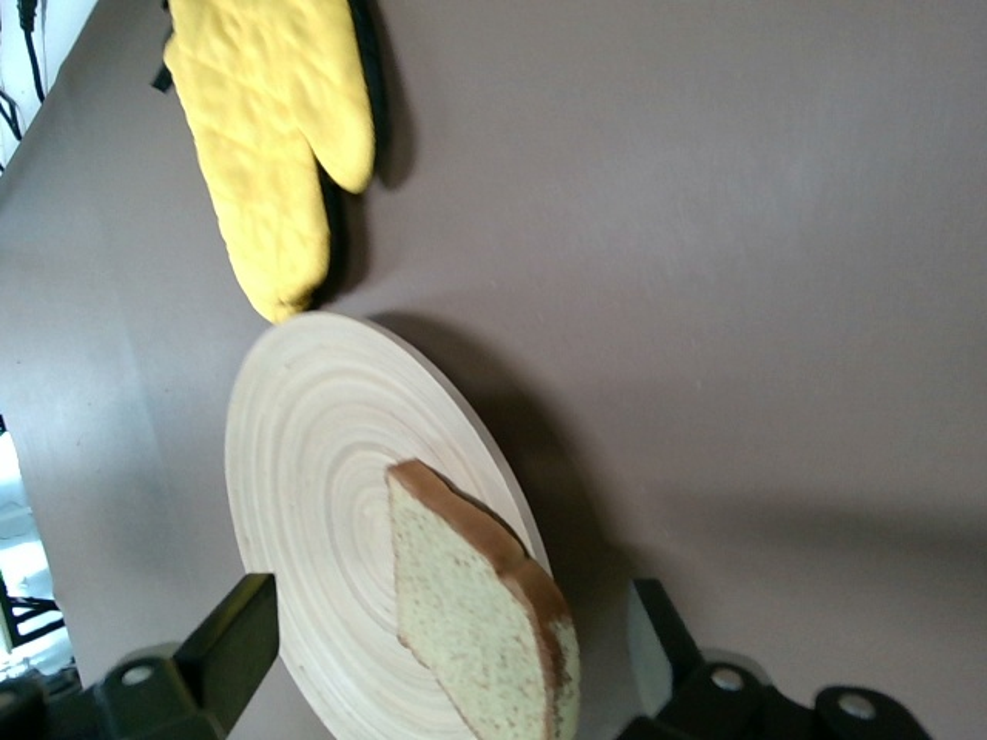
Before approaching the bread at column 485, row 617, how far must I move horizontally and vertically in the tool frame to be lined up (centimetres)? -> right: 0.6; down: 6.2
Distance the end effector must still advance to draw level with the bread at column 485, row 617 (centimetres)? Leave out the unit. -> 9.6
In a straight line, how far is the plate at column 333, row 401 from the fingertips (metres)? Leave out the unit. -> 0.234
